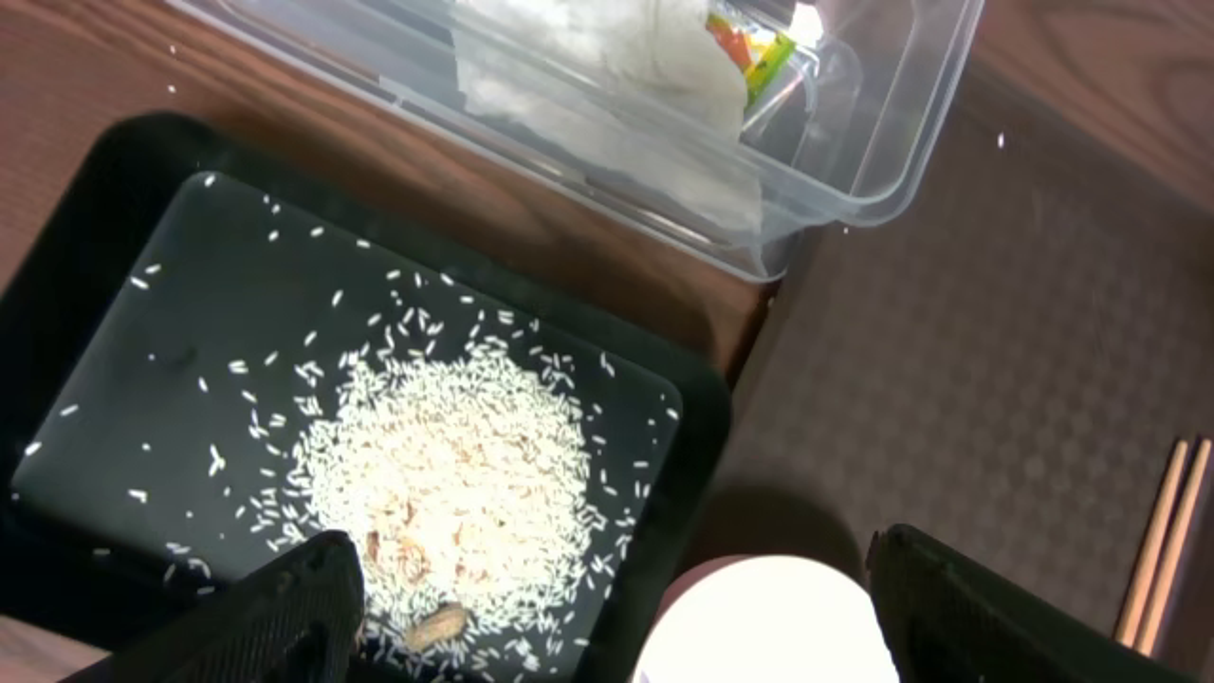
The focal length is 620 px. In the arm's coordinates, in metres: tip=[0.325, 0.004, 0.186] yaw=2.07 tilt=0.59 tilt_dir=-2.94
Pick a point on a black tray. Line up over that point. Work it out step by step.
Black tray: at (179, 200)
Going straight down, the gripper lands at: (525, 459)
Error right in the picture: about -0.154 m
Error up in the picture: about 0.112 m
Picture right, in the arm's axes = (cos(yaw), sin(yaw)) = (cos(2.07), sin(2.07)) = (-0.479, 0.878)
Picture up, in the arm's axes = (-sin(yaw), cos(yaw)) = (-0.878, -0.479)
Move = error right * picture right + error up * picture up = -0.154 * (-0.479, 0.878) + 0.112 * (-0.878, -0.479) = (-0.025, -0.189) m
New position = tip + move = (0.325, 0.004) + (-0.025, -0.189) = (0.300, -0.185) m
Length of the move = sqrt((-0.025)^2 + (-0.189)^2) = 0.191 m
Already lined up (within 0.02 m)? 0.191 >= 0.02, so no
